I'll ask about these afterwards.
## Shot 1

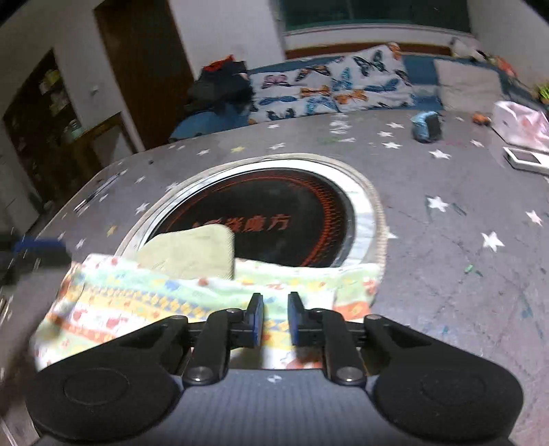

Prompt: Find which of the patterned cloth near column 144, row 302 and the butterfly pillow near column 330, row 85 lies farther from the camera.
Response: butterfly pillow

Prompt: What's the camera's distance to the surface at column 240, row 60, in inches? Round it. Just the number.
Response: 65

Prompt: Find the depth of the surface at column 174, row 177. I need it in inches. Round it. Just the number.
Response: 16

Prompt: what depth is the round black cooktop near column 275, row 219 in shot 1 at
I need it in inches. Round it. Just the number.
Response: 10

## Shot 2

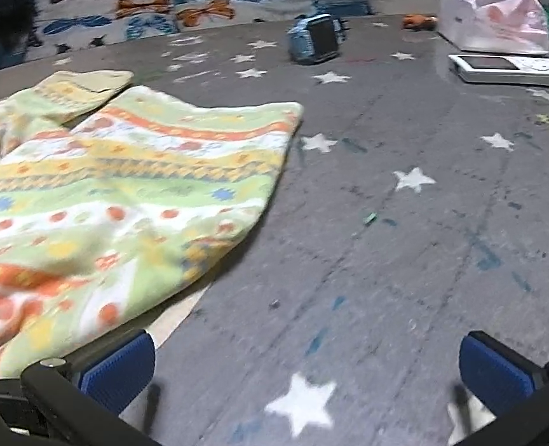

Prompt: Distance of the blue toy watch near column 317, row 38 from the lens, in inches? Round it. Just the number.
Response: 16

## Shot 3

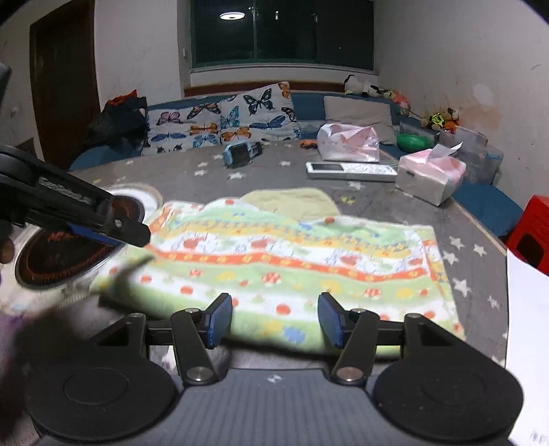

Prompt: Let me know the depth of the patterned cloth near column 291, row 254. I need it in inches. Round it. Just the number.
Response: 8

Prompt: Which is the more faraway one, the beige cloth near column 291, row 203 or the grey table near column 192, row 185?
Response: grey table

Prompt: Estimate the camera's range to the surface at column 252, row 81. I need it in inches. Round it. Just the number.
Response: 81

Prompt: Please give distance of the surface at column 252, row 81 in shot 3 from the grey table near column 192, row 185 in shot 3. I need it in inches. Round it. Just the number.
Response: 85

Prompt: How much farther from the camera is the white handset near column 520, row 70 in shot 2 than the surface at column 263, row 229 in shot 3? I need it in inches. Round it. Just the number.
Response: 6

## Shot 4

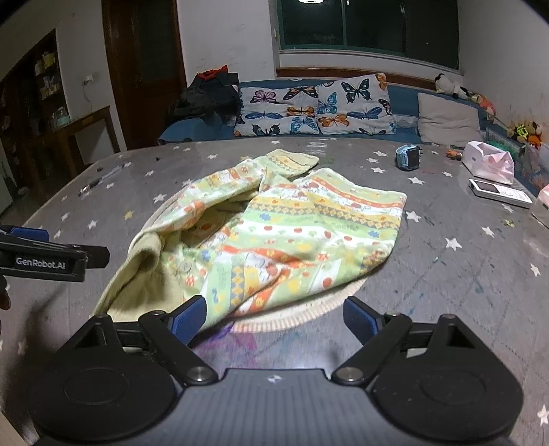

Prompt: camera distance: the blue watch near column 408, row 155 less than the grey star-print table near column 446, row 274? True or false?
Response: false

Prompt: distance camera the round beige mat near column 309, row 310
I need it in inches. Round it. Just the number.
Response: 8

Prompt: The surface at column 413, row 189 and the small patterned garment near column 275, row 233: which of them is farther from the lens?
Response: surface at column 413, row 189

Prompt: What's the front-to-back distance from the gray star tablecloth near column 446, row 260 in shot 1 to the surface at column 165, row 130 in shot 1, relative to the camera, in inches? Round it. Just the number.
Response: 82

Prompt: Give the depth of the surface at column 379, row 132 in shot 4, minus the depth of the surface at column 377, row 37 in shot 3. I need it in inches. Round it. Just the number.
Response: -18

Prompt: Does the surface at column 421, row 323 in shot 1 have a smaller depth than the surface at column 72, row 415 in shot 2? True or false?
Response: false

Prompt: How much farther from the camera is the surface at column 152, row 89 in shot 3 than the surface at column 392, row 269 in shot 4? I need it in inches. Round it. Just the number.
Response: 58

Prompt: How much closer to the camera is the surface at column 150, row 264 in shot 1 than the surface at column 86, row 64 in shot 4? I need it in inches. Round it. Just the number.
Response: 58

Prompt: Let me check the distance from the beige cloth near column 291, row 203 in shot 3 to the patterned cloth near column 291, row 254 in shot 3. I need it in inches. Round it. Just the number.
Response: 4

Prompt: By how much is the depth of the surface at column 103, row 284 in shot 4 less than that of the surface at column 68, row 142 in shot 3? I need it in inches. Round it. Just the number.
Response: 60

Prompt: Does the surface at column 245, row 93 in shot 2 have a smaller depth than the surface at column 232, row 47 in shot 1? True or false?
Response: true

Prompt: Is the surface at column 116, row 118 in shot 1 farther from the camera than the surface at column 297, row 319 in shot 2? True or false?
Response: true

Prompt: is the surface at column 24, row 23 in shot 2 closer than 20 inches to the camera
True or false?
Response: false

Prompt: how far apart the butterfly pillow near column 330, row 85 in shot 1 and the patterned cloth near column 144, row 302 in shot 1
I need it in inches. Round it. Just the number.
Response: 70

